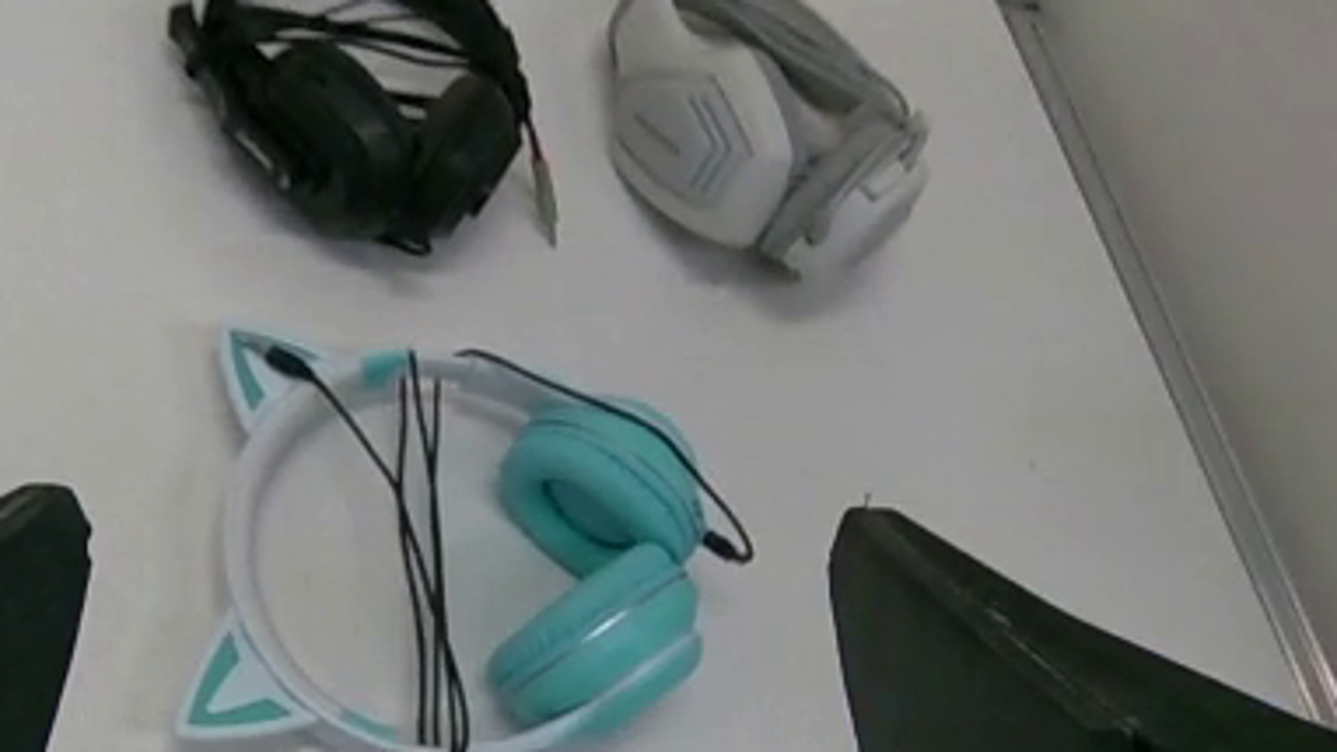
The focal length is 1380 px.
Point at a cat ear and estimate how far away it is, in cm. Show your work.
Position in the image: (239, 704)
Opposite edges: (182, 740), (268, 673)
Apparent size = √((268 − 182)² + (740 − 673)²) = 109 px
Actual size ≈ 4.0 cm
Depth = focal length × actual size / apparent size = 1380 × 4.0 / 109 = 50.6 cm
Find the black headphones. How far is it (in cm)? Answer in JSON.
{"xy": [379, 162], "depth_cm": 58.6}
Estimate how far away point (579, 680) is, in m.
0.522
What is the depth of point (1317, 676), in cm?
83.0
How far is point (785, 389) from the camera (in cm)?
72.4
